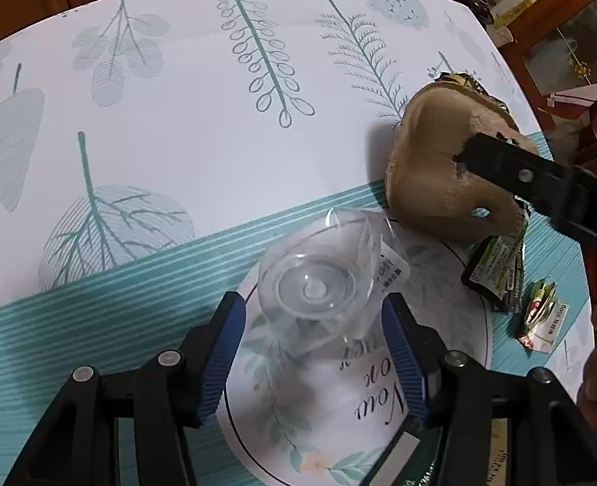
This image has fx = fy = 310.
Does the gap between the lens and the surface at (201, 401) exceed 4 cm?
yep
